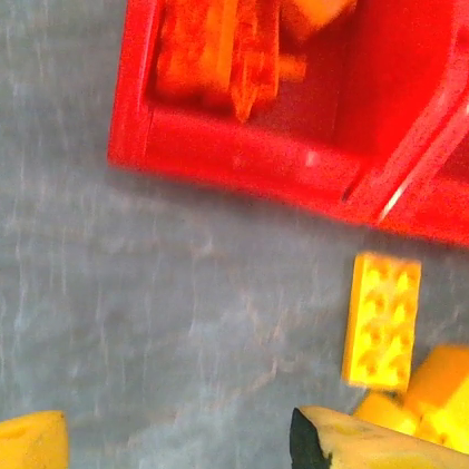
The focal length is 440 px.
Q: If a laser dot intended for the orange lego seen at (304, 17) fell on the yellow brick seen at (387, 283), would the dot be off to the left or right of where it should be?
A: right
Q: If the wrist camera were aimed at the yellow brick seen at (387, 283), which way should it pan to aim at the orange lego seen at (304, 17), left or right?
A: left
